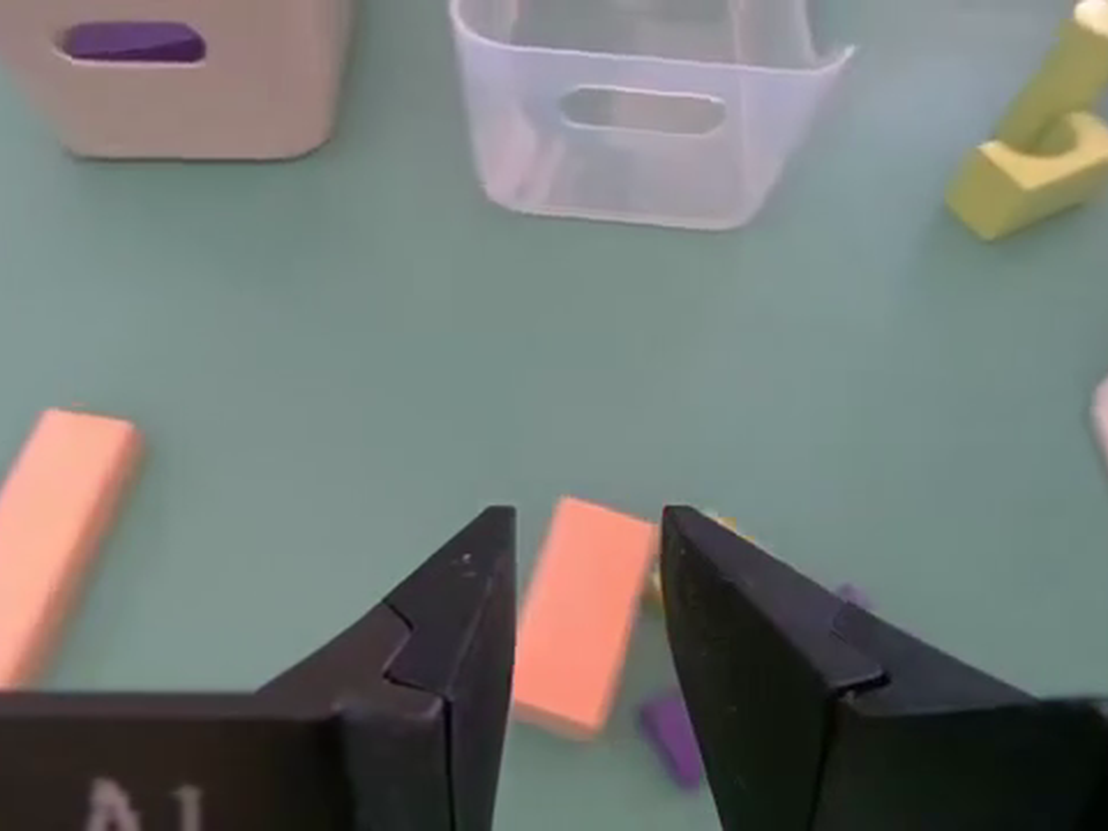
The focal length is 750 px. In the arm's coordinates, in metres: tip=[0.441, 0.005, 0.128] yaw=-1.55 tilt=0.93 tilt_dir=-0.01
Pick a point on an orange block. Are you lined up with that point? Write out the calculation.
Orange block: pixel (580, 605)
Going straight down, the gripper lands at: (547, 703)
Offset right in the image ≈ 0.009 m
Offset up in the image ≈ 0.025 m
Image right, in the arm's axes = (cos(yaw), sin(yaw)) = (cos(-1.55), sin(-1.55)) = (0.021, -1.000)
Image up, in the arm's axes = (-sin(yaw), cos(yaw)) = (1.000, 0.021)
Move = offset right × image right + offset up × image up = 0.009 × (0.021, -1.000) + 0.025 × (1.000, 0.021) = (0.025, -0.008) m
New position = tip + move = (0.441, 0.005) + (0.025, -0.008) = (0.466, -0.003) m
Length of the move = √(0.025² + (-0.008)²) = 0.026 m
Lined up (within 0.02 m)? 0.026 ≥ 0.02, so no
